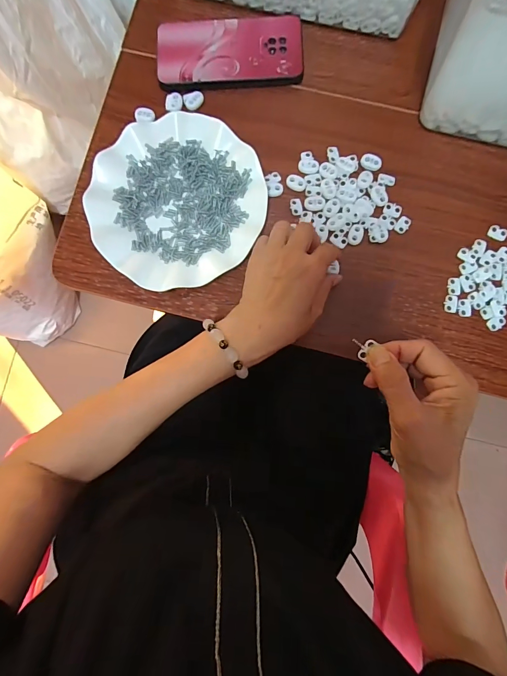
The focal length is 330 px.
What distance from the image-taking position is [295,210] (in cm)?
36.3

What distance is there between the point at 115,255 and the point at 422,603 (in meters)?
0.452

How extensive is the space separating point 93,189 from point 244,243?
172 millimetres

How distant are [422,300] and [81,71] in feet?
2.191

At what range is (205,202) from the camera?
0.361 m

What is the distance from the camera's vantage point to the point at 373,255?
35.6 cm

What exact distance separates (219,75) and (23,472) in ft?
1.447

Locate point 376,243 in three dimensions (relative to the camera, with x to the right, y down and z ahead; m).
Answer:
(0.133, -0.102, 0.358)

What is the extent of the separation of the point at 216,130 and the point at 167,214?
4.07 inches

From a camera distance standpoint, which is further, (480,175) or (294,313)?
(480,175)

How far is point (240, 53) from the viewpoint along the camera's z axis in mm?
373

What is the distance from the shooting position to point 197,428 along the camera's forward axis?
0.403 m

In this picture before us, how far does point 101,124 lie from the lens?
0.381 meters

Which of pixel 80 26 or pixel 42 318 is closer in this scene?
pixel 80 26

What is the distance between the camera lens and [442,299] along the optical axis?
0.351 m

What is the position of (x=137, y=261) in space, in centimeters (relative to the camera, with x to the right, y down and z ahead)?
(-12.1, -8.0, 34.6)

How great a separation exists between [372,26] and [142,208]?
0.331 m

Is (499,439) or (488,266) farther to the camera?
(499,439)

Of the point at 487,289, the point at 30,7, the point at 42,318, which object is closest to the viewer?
the point at 487,289

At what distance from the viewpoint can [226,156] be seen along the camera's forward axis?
357mm

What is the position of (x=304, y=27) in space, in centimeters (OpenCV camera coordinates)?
(6.0, -36.7, 39.2)

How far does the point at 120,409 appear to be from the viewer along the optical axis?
0.295 m

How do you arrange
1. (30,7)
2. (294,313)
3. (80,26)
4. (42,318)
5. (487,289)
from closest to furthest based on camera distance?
(294,313), (487,289), (30,7), (80,26), (42,318)
